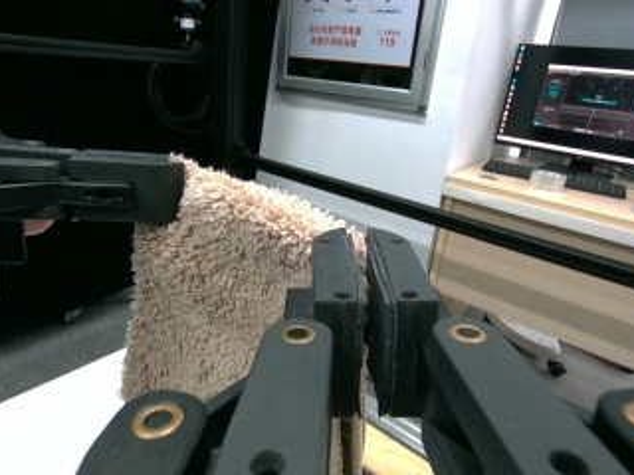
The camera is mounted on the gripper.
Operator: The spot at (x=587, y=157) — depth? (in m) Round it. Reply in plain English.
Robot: The spot at (x=587, y=157) sits about 1.5 m away.
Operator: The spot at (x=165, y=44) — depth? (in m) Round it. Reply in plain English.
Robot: The spot at (x=165, y=44) sits about 1.4 m away.
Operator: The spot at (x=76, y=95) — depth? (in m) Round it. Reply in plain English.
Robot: The spot at (x=76, y=95) sits about 1.3 m away.
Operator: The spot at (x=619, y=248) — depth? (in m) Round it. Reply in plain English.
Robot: The spot at (x=619, y=248) sits about 1.1 m away.
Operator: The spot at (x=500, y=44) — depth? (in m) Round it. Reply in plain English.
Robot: The spot at (x=500, y=44) sits about 1.4 m away.
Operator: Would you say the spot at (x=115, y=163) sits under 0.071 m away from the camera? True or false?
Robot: False
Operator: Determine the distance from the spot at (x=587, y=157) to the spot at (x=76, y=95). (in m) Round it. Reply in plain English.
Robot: That's roughly 1.7 m.
